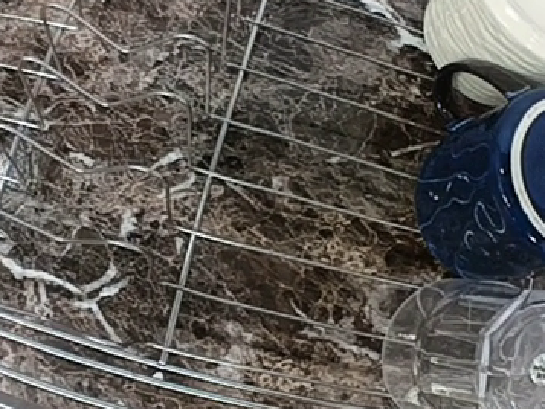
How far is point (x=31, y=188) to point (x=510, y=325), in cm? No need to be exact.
approx. 26 centimeters
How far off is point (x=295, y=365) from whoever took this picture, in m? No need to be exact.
approx. 0.28 meters
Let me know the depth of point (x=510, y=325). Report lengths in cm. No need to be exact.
approx. 18 centimeters
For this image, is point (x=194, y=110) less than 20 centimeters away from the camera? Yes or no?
no
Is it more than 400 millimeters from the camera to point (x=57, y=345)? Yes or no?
no
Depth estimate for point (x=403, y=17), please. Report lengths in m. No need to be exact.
approx. 0.32 meters
